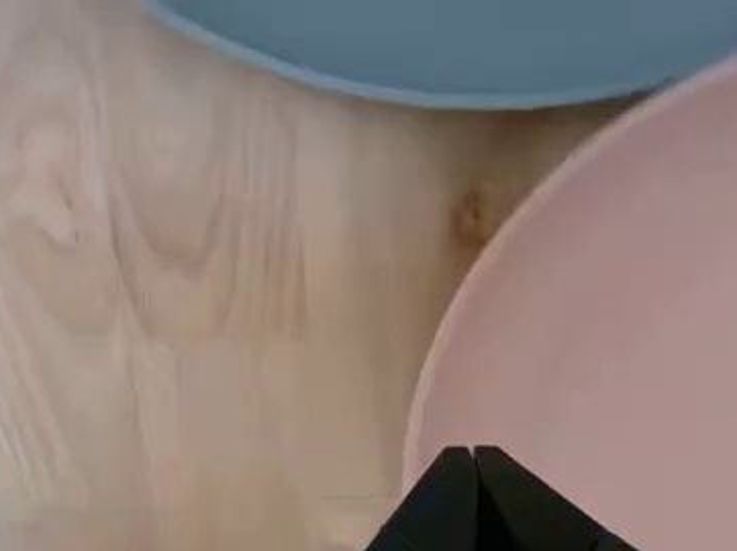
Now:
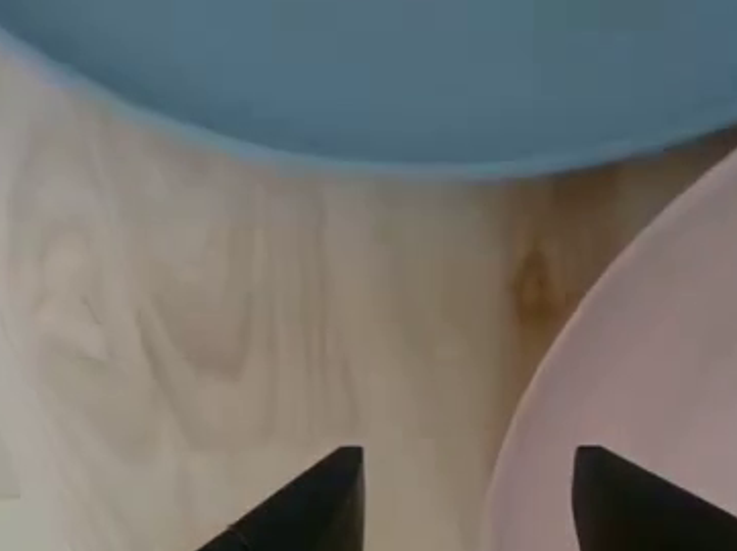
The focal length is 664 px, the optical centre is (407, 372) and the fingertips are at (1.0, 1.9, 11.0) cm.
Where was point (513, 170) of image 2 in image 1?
[462, 102]
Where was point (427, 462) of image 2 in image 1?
[360, 367]
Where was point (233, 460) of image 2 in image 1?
[183, 351]
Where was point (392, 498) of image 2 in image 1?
[325, 400]
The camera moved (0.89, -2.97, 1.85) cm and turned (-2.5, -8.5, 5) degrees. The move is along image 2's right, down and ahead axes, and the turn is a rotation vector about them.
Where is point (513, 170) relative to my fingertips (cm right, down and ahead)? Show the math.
Same point in image 1: (462, 102)
Lens distortion: small
With the camera's turn undone = (462, 102) rotated by (2.5, 8.5, -5) degrees = (539, 53)
Shift in y = 53 - 170 = -117 px
Pixels from centre = 53 - 372 = -319 px
Depth = (focal length × move down - pixels from centre × move ahead) / shift = (664 × (-2.97) - (-319) × 1.85) / (-117) = (-1972.08 - (-590.15)) / (-117) = -1381.93 / (-117) = 11.8 cm
Right of the camera = (x - centre x) × depth / focal length = (513 - 407) × 11.8 / 664 = 1.9 cm
Down from the camera = (y - centre y) × depth / focal length = (170 - 372) × 11.8 / 664 = -3.6 cm
From the fingertips = (right, down, depth) - fingertips = (1.9, -3.6, 11.8) - (1.0, 1.9, 11.0) = (0.9, -5.5, 0.8) cm
Between the fingers? no
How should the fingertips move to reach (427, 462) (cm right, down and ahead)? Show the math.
Same point in image 1: (360, 367)
Lens distortion: small
With the camera's turn undone = (360, 367) rotated by (2.5, 8.5, -5) degrees = (457, 338)
Shift in y = 338 - 462 = -124 px
Pixels from centre = 338 - 372 = -34 px
Depth = (focal length × move down - pixels from centre × move ahead) / shift = (664 × (-2.97) - (-34) × 1.85) / (-124) = (-1972.08 - (-62.9)) / (-124) = -1909.18 / (-124) = 15.4 cm
Right of the camera = (x - centre x) × depth / focal length = (427 - 407) × 15.4 / 664 = 0.5 cm
Down from the camera = (y - centre y) × depth / focal length = (462 - 372) × 15.4 / 664 = 2.1 cm
From the fingertips = (right, down, depth) - fingertips = (0.5, 2.1, 15.4) - (1.0, 1.9, 11.0) = (-0.5, 0.2, 4.4) cm
Between the fingers? no
